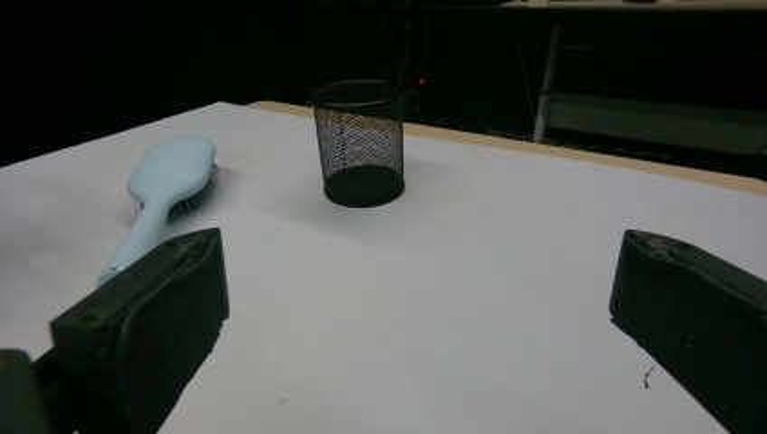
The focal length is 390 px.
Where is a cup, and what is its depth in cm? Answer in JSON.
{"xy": [359, 105], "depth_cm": 32.0}
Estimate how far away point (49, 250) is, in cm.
33.4
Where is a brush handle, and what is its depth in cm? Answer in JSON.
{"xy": [142, 239], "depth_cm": 29.7}
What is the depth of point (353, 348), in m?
0.235
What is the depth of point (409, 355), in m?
0.229
